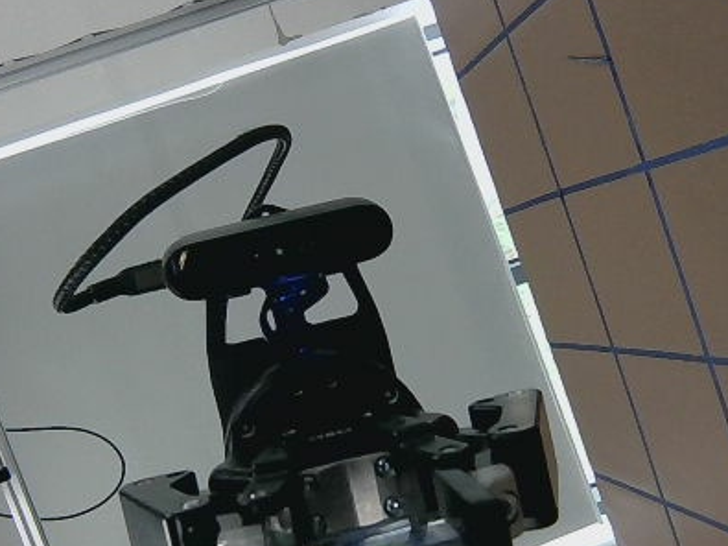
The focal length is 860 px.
**I want the one farther from the camera, point x=293, y=428 or point x=43, y=63.**
Looks like point x=43, y=63.

